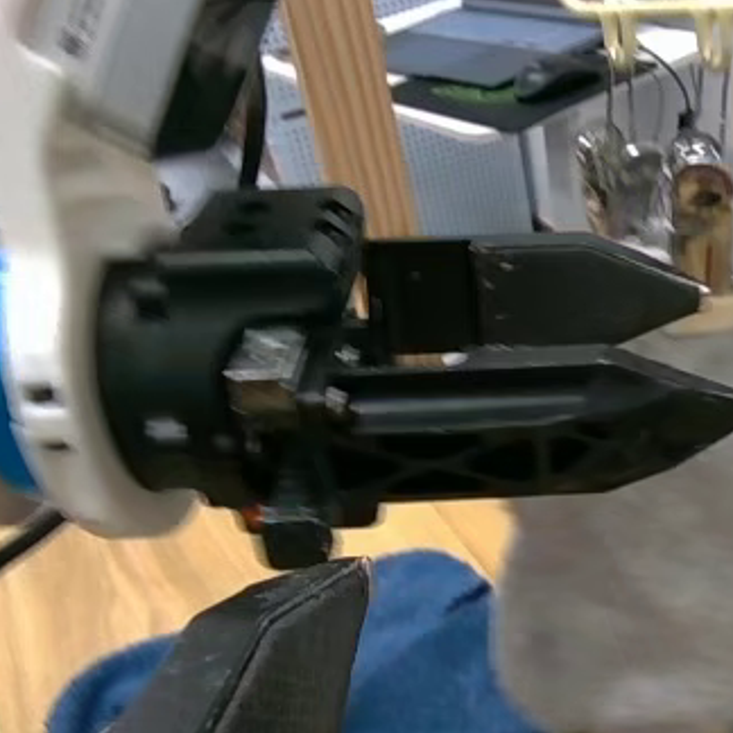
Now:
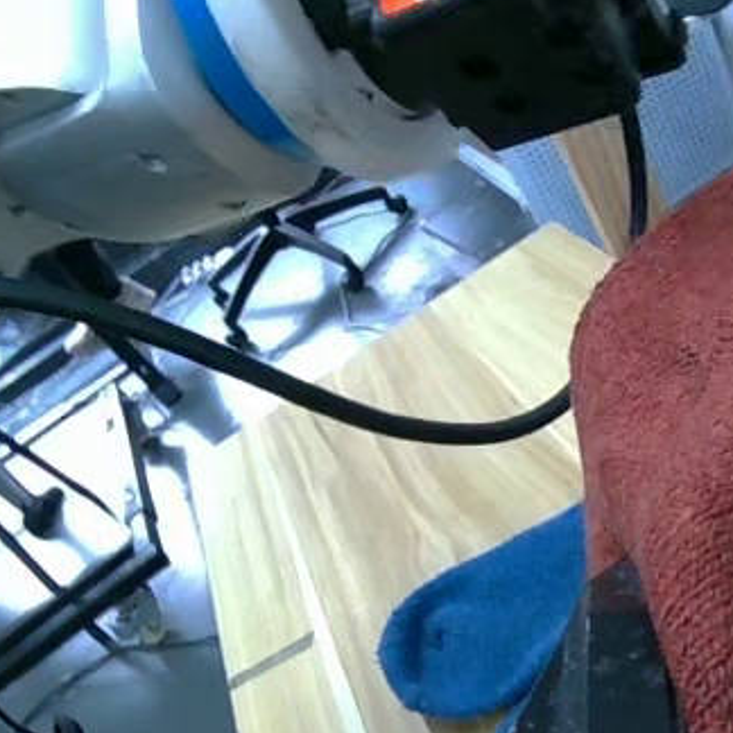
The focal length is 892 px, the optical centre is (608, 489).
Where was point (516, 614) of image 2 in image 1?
hidden
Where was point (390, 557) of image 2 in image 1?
[76, 613]
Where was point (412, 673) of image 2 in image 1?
out of view
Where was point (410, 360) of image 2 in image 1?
hidden
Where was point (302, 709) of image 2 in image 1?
out of view
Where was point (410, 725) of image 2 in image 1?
out of view
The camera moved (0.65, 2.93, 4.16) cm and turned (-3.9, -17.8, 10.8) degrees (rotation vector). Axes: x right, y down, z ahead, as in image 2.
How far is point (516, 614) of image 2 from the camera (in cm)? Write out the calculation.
In image 1: hidden, so can't triangulate
Estimated depth ≈ 37.0 cm
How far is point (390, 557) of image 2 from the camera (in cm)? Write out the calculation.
In image 1: (76, 613)
Lens distortion: too large to triangulate
Estimated depth ≈ 45.4 cm
